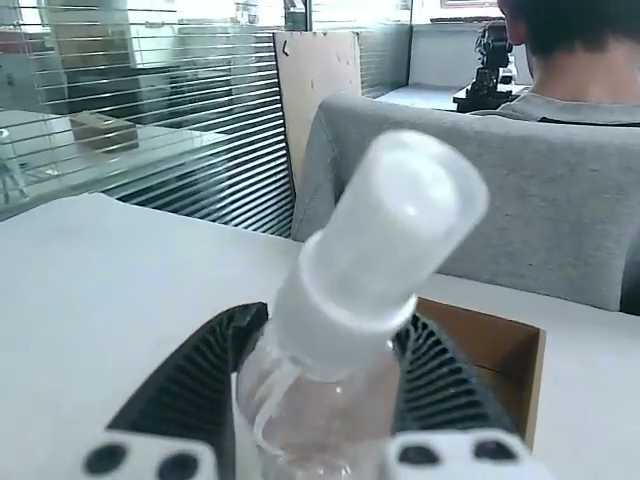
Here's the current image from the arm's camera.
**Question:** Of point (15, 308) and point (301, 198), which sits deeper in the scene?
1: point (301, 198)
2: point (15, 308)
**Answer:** 1

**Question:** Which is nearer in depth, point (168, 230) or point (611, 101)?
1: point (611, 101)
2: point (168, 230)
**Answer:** 1

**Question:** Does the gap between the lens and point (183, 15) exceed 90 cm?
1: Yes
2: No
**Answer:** 1

